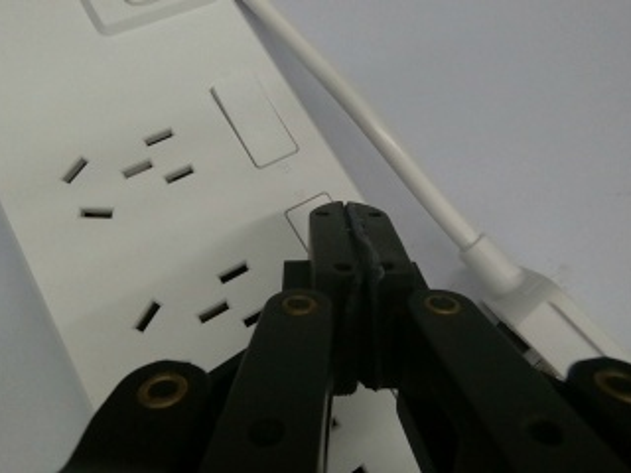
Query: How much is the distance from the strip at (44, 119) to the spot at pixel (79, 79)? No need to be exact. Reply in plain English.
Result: From the strip at (44, 119) to the spot at pixel (79, 79) it is 15 millimetres.
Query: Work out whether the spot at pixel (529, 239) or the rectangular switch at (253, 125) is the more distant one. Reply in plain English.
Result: As for the spot at pixel (529, 239) and the rectangular switch at (253, 125), the farther away is the spot at pixel (529, 239).
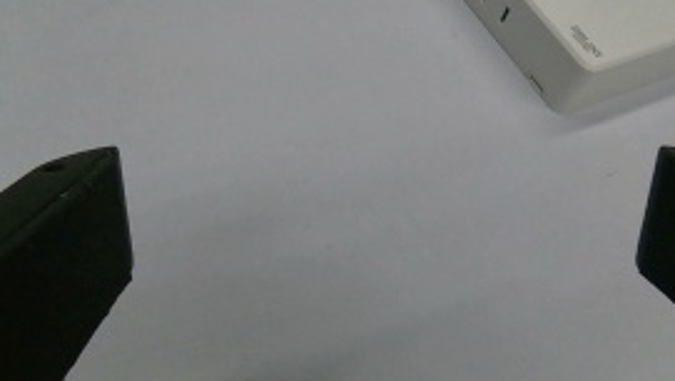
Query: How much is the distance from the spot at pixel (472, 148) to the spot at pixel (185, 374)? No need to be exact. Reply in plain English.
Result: From the spot at pixel (472, 148) to the spot at pixel (185, 374) it is 115 millimetres.
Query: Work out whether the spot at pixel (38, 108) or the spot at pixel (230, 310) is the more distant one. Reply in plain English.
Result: As for the spot at pixel (38, 108) and the spot at pixel (230, 310), the farther away is the spot at pixel (38, 108).
